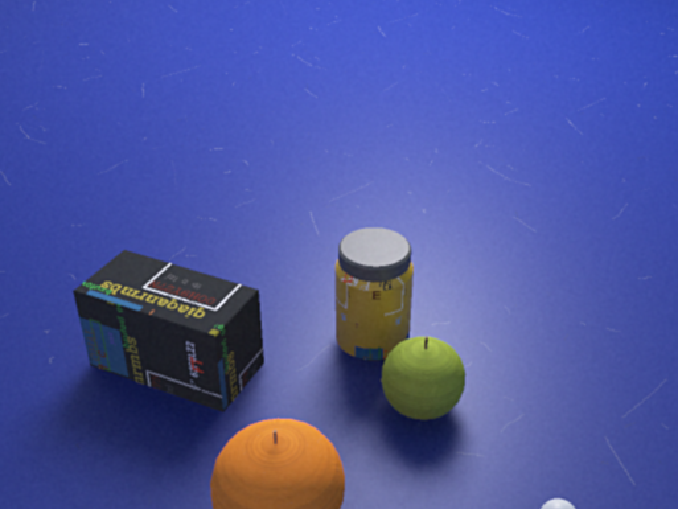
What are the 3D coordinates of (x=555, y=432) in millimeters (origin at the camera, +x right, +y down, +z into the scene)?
(162, 133, 621)

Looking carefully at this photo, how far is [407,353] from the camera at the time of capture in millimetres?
612

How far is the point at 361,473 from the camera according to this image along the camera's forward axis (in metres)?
0.592

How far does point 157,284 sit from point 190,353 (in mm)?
63

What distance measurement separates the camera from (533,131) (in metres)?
1.032

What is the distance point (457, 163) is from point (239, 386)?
1.400 ft

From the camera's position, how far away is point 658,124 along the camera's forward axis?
1050 millimetres

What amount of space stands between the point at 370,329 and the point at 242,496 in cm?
20.1

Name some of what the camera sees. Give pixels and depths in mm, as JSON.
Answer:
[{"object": "box", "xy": [172, 328], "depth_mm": 616}, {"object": "jar", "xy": [373, 292], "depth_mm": 643}]

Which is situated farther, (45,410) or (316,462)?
(45,410)

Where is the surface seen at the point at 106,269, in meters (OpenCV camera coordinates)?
(-0.178, 0.011, 0.666)

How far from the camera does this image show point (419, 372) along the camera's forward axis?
60.1 centimetres

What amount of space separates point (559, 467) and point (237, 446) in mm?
234

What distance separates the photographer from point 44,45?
49.03 inches

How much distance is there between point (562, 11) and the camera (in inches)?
55.08

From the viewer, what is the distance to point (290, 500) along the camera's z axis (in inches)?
19.52
